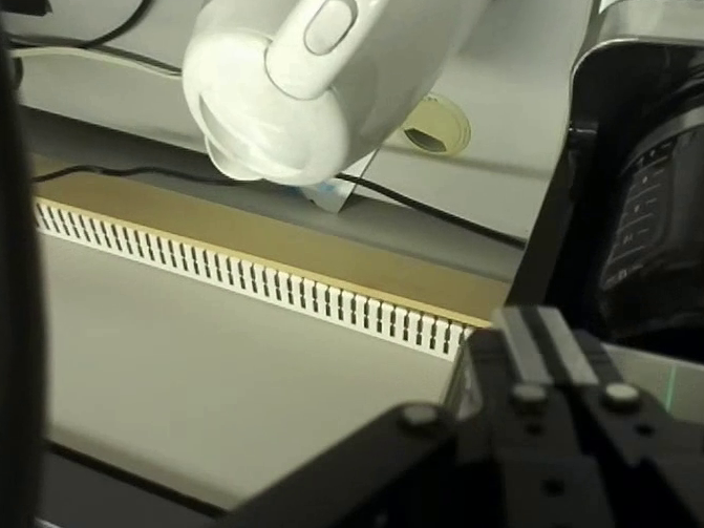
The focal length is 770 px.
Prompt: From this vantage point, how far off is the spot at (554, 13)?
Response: It's 562mm away.

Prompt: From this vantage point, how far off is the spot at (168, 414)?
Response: It's 680mm away.

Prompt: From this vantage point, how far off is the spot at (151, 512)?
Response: It's 611mm away.

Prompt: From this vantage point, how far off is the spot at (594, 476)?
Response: It's 99mm away.

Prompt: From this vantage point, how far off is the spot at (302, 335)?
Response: It's 717mm away.

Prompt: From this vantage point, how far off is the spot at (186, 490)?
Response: It's 630mm away.

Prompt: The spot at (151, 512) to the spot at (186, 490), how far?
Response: About 32mm, straight-line.

